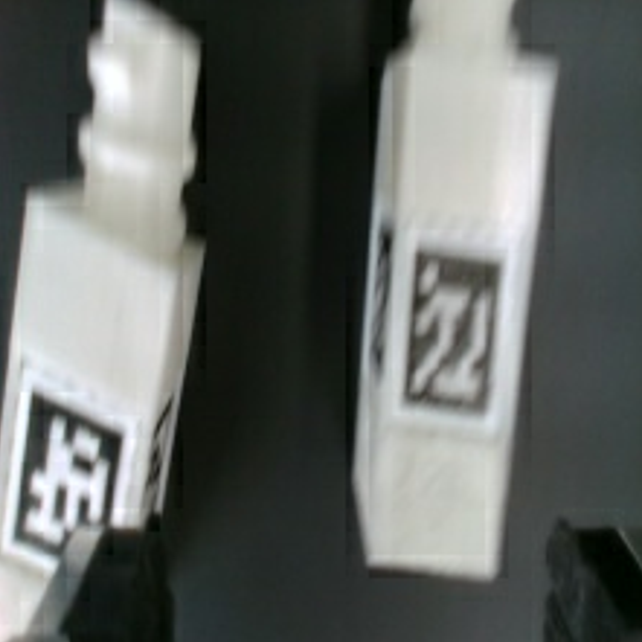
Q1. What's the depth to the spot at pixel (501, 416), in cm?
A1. I'd say 10.4 cm.

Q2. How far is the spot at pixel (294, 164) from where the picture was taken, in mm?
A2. I'd say 124 mm.

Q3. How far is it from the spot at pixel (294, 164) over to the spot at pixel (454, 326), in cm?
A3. Roughly 5.0 cm.

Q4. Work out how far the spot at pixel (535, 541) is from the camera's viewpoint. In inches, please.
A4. The depth is 5.6 in.

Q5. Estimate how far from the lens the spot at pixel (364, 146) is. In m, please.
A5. 0.125 m.

